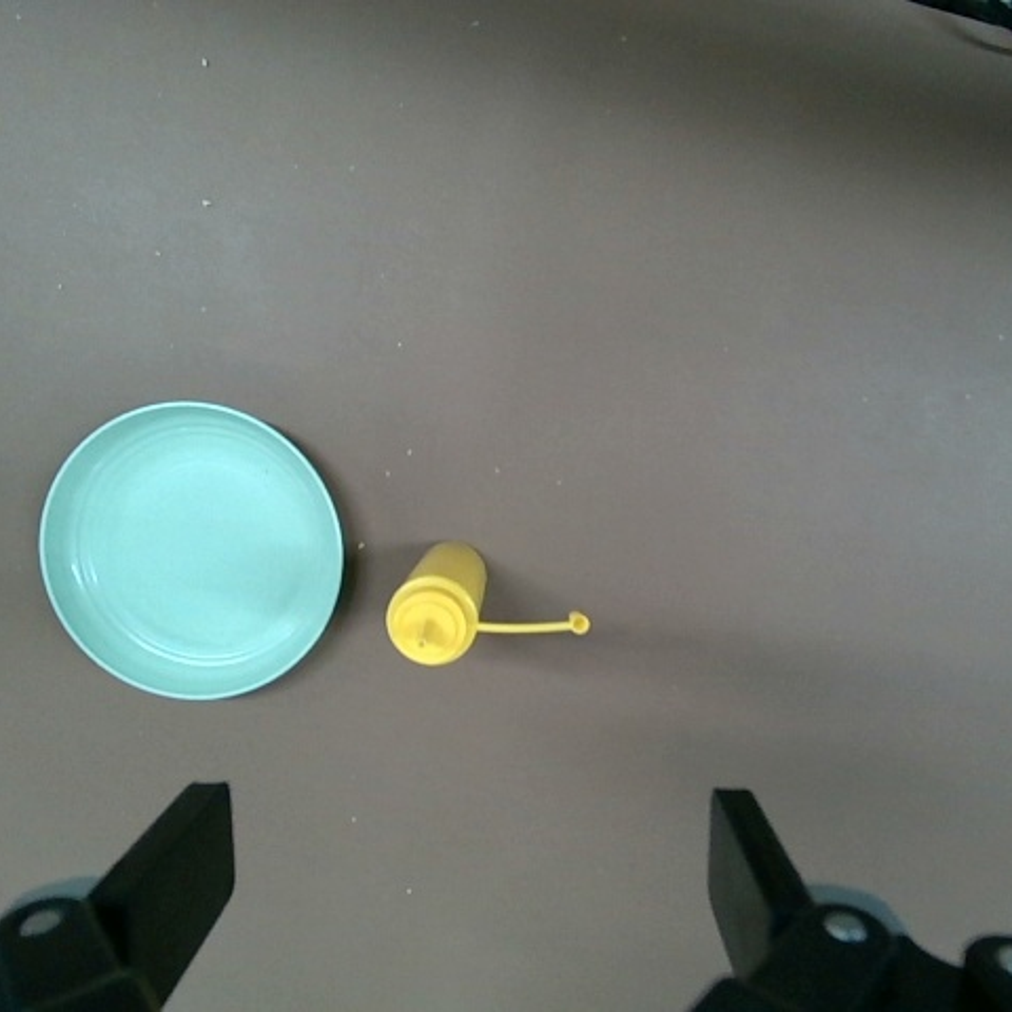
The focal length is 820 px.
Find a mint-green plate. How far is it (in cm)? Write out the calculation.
Position in the image: (192, 549)
Endpoints: (41, 551), (340, 551)
Apparent span = 340 − 41 = 299 px
True span ≈ 19.5 cm
Distance from the camera = focal length × true span ÷ apparent span = 820 × 19.5 ÷ 299 = 53.5 cm
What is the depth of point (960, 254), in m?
0.55
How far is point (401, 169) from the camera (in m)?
0.53
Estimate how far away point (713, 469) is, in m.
0.56
